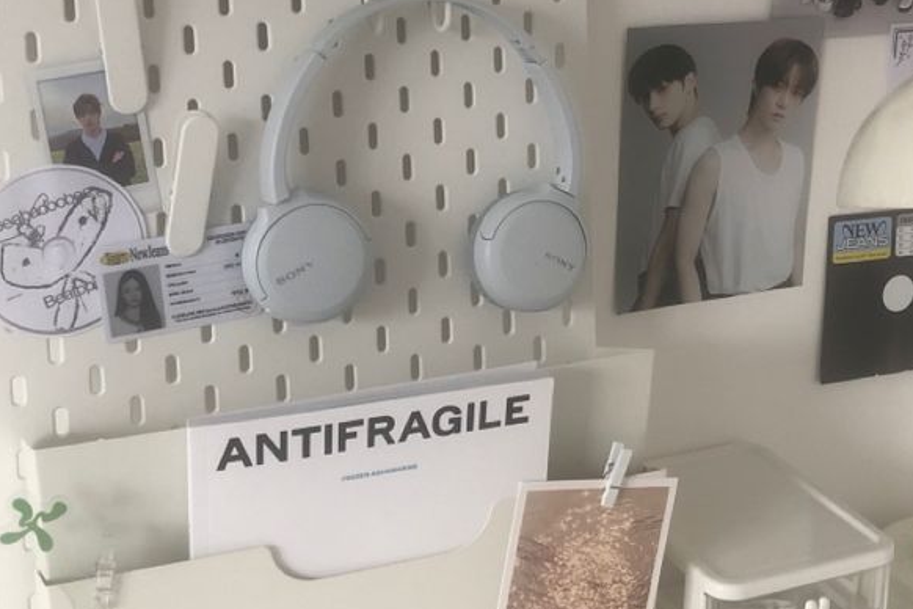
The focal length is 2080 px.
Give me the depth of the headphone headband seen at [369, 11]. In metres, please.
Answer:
approx. 1.154 metres
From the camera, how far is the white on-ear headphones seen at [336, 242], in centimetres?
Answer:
approx. 114.1 centimetres
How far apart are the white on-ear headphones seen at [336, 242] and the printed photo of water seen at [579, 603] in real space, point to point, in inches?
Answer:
approx. 10.1 inches
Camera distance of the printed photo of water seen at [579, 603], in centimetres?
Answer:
approx. 120.2 centimetres
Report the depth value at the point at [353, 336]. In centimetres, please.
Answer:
approx. 119.9 centimetres
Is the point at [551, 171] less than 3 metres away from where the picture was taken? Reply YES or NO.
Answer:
YES
